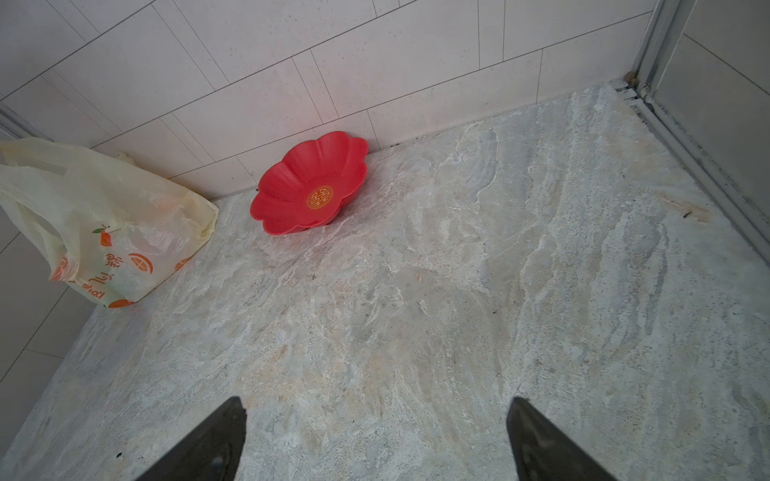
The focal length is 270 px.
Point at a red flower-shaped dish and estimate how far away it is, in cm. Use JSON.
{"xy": [310, 184], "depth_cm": 59.0}
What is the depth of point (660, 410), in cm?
23.7
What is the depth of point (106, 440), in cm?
42.5
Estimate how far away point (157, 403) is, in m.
0.430
